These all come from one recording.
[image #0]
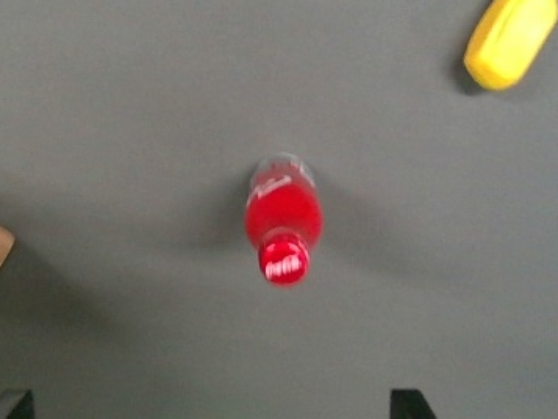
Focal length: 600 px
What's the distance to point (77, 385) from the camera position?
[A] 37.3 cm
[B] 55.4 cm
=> B
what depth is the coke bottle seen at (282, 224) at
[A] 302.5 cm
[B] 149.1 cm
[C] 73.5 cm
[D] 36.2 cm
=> D
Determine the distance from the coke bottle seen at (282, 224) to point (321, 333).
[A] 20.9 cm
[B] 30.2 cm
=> A
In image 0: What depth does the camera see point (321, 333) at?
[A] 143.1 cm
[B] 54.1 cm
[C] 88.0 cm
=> B
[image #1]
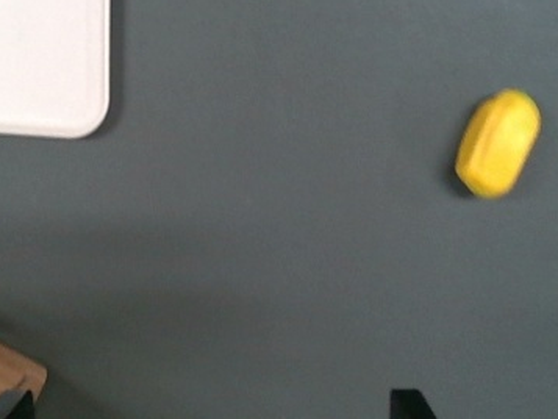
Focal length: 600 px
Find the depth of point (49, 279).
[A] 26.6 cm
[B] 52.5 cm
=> B
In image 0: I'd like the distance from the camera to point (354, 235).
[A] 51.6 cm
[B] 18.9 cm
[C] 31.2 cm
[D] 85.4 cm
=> A
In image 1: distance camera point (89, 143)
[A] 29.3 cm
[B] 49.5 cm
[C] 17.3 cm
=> B
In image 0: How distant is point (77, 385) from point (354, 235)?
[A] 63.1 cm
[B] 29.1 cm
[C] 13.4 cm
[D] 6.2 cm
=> B
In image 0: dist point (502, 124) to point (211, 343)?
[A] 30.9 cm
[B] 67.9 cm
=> A
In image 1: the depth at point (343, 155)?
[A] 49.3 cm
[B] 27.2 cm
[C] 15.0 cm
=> A
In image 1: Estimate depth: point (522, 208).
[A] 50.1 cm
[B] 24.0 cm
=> A
